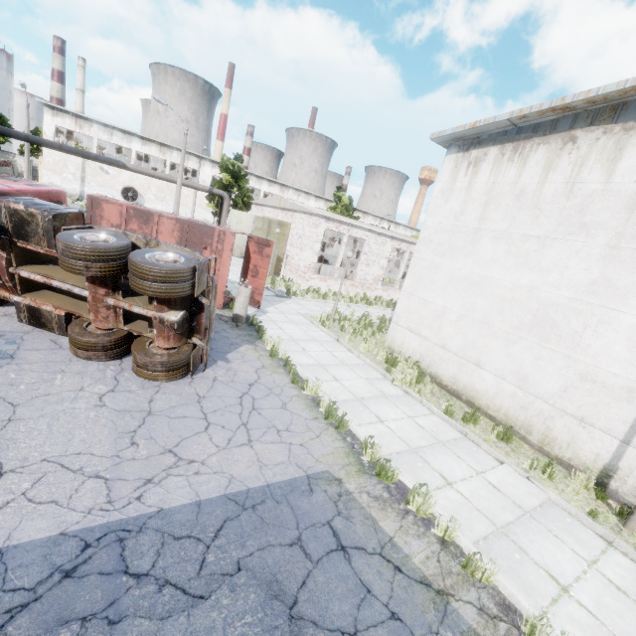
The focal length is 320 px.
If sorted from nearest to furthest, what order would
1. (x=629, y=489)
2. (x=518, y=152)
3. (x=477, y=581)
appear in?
(x=477, y=581), (x=629, y=489), (x=518, y=152)

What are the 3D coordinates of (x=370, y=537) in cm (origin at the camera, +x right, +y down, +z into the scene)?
(75, 317, 459)

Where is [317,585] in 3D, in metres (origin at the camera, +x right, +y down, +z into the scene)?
(-0.01, 3.19, 3.79)

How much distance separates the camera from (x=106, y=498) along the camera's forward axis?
4160mm

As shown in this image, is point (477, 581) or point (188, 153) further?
point (188, 153)

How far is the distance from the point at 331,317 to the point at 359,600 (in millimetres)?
11552

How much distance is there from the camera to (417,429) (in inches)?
307

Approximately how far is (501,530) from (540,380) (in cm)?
449

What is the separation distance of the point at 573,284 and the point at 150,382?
10264 mm

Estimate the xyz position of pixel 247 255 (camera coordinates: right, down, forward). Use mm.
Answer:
(-3084, -2734, 14000)

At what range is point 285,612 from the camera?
3.35 metres

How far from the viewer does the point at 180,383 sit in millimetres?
7145

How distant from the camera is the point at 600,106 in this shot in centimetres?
766

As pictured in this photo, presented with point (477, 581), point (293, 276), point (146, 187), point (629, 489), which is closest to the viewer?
point (477, 581)

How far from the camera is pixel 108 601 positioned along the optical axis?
124 inches

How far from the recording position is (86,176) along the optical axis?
131 feet

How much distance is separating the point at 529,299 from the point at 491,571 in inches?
268

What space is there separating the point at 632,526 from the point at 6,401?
38.0 ft

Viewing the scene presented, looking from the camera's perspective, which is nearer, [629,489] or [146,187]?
[629,489]

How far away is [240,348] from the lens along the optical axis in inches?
386

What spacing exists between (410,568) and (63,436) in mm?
5462

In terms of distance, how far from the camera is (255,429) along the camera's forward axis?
6.25m

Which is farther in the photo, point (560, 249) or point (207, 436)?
point (560, 249)
